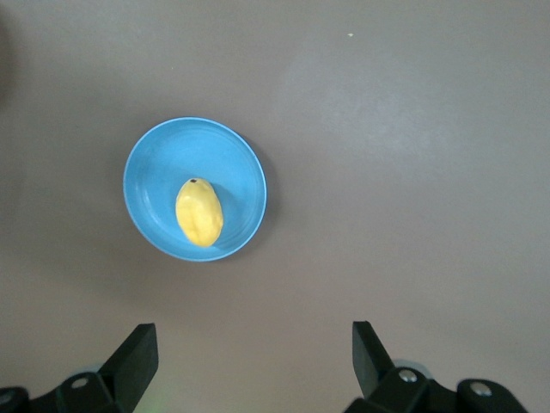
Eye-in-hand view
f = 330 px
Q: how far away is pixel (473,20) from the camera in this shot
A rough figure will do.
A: About 39 cm
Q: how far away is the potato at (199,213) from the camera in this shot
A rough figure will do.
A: About 41 cm
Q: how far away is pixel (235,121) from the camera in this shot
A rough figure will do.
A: About 44 cm
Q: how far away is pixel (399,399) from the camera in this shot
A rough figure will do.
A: About 9 cm
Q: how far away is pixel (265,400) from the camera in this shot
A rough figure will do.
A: About 54 cm
